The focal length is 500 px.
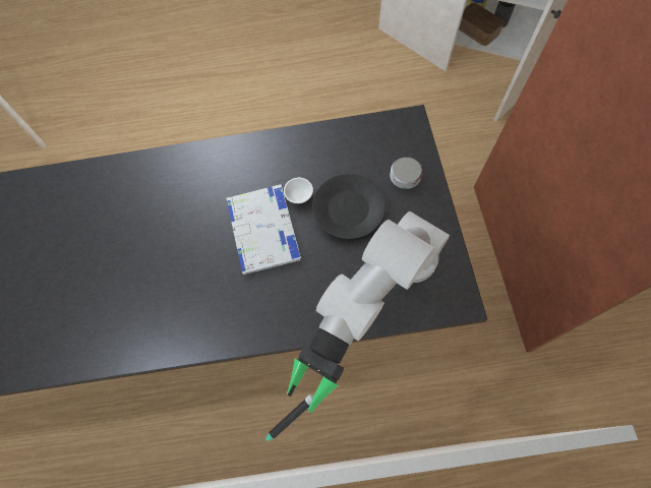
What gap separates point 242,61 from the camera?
237.0 centimetres

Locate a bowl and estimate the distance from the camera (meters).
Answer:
(298, 190), 1.394 meters

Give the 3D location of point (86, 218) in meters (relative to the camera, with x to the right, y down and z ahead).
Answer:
(-0.671, -0.073, 1.381)

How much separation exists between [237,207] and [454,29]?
51.71 inches

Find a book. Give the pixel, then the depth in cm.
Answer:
[262,230], 134.0 cm

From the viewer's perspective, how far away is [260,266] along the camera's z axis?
51.16 inches

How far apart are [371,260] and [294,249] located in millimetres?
353

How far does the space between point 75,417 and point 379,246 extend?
1400 mm

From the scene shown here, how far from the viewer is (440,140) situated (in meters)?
2.17

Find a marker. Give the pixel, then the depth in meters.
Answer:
(290,418), 1.026 meters

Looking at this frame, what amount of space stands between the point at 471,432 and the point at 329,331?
3.108 ft

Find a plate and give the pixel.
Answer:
[348,206]

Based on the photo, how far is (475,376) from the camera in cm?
178.8

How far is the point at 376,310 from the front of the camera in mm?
1042

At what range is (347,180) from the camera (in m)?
1.39

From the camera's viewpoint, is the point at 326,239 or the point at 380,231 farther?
the point at 326,239

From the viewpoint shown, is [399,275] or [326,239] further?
[326,239]

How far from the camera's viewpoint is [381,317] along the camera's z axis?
1.25m

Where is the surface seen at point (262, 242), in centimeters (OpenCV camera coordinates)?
(-16.6, -0.4, 132.6)

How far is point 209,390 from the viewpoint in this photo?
1.78 m
